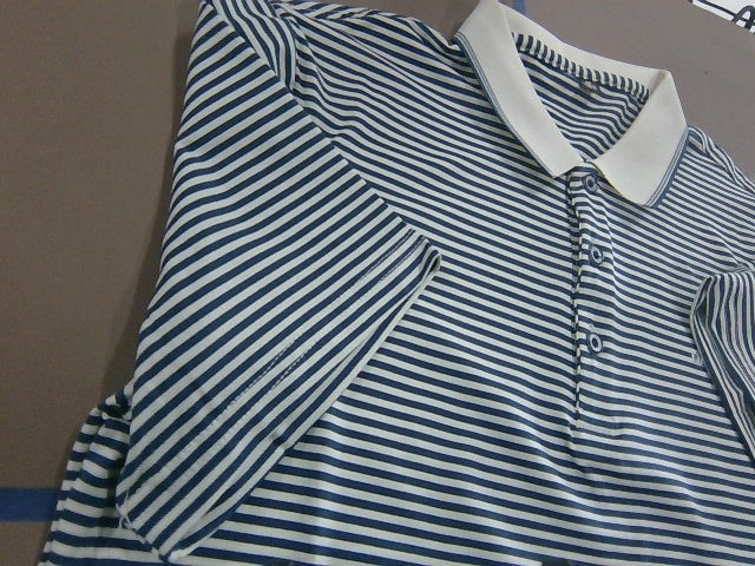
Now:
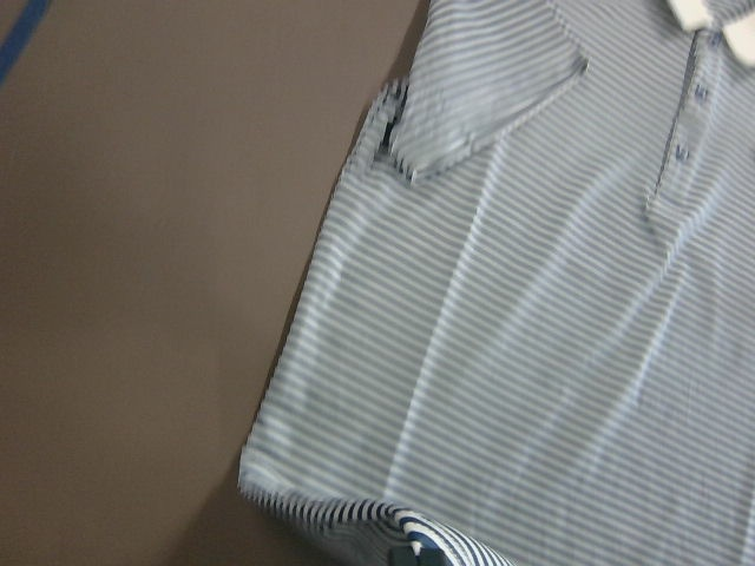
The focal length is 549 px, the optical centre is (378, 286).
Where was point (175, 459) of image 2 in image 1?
out of view
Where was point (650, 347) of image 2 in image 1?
out of view
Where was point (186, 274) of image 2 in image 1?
out of view
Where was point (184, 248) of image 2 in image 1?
out of view
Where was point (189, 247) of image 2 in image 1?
out of view
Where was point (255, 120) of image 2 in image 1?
out of view
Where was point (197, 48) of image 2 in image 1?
out of view
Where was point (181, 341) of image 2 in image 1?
out of view
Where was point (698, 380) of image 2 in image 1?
out of view
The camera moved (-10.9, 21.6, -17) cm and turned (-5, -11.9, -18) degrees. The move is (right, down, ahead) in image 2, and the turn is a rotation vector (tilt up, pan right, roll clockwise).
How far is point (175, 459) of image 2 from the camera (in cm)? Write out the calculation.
Same point in image 1: out of view, so can't triangulate
Depth: about 28.7 cm
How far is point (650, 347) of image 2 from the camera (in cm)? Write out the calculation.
Same point in image 1: out of view, so can't triangulate
Depth: about 37.1 cm
